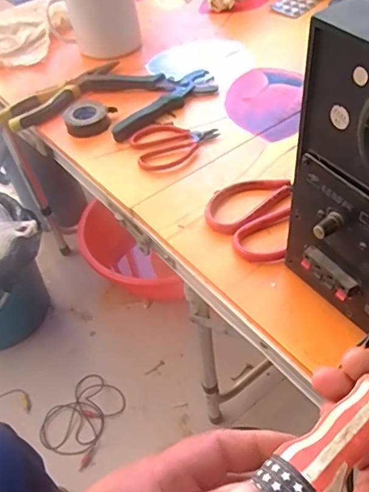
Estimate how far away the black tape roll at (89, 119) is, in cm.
60.3
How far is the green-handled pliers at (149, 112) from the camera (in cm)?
63.9
